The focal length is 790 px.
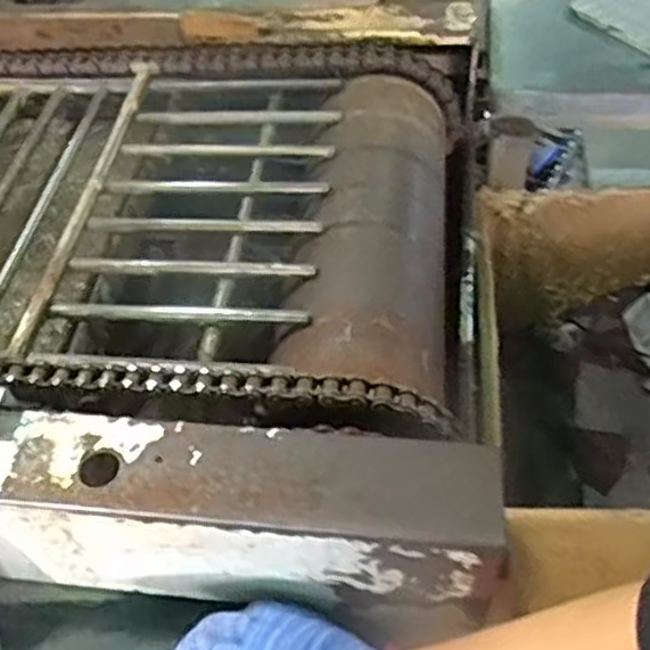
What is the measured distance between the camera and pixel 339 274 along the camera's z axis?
0.559 m

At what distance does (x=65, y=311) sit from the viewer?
55.2 centimetres

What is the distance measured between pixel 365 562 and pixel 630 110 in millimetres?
516

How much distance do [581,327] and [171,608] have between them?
62.4 cm

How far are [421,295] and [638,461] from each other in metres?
0.430

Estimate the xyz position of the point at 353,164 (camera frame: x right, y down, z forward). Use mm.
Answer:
(23, -132, 641)

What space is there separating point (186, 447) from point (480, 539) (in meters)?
0.168

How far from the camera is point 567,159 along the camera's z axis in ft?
4.263

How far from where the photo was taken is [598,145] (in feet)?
4.495

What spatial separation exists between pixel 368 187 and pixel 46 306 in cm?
26.2

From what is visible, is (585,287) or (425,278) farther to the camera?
(585,287)

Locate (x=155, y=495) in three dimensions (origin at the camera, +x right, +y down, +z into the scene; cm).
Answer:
(-9.3, 9.3, 43.0)

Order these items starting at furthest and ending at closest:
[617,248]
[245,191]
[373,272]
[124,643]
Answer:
[617,248]
[245,191]
[373,272]
[124,643]

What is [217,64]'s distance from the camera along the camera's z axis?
2.407ft

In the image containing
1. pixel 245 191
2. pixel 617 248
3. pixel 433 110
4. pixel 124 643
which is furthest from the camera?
pixel 617 248

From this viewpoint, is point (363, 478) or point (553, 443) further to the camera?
point (553, 443)

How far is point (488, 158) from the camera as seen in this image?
816mm

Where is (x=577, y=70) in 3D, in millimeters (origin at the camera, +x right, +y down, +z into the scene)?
(242, -245, 758)

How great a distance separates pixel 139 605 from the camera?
518 mm

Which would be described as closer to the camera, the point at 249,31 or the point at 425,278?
the point at 425,278

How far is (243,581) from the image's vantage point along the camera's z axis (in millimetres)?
479

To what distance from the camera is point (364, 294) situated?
1.779 ft
